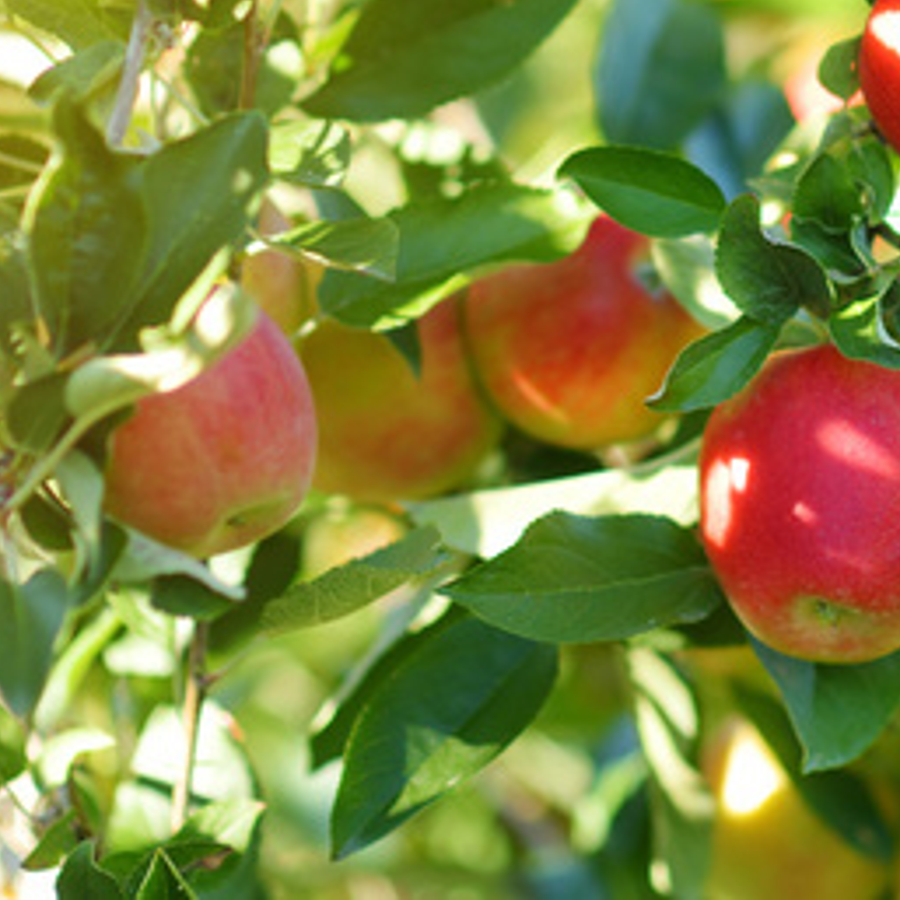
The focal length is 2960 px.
Tell me the distance from the camera to the ripe red apple @ (842, 502).
[1] 358 mm
[2] 725 mm
[3] 177 mm
Answer: [2]
Out of the surface at (551, 362) and the surface at (824, 285), which one is the farther away?
[1] the surface at (824, 285)
[2] the surface at (551, 362)
Answer: [2]
Is the surface at (537, 569) more distant from the camera than 500 mm?
[1] No
[2] Yes
Answer: [2]
Find the depth of the surface at (414, 26).
[1] 1573 mm
[2] 820 mm
Answer: [2]
Roughly how far is the ripe red apple @ (842, 502) from the surface at (414, 26) in the actual scene?
[1] 113 mm
[2] 189 mm
Answer: [2]
